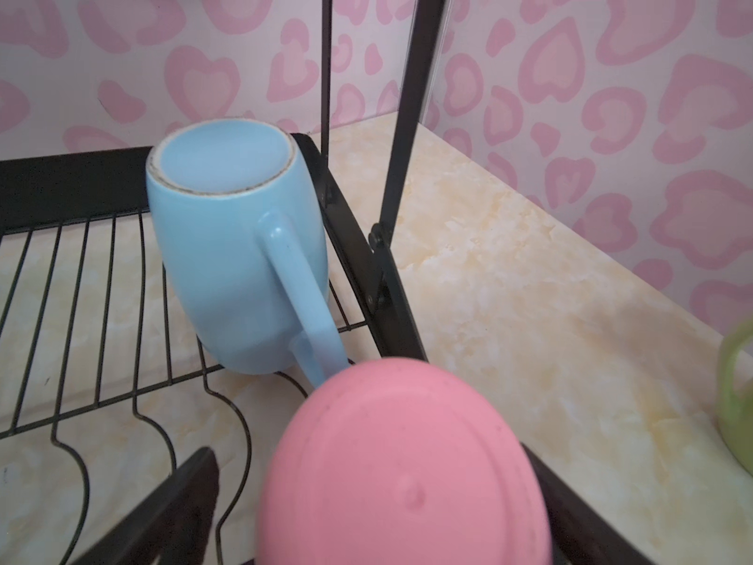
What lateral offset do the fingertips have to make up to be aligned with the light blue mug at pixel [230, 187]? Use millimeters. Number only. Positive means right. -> -48
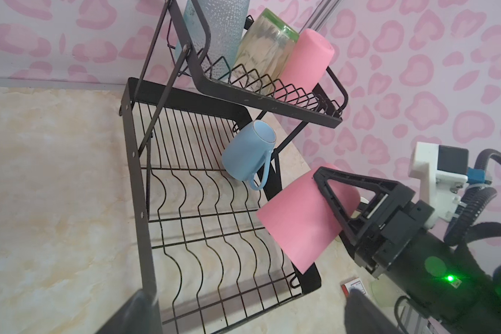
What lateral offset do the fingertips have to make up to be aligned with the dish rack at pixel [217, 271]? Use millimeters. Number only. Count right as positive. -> -47
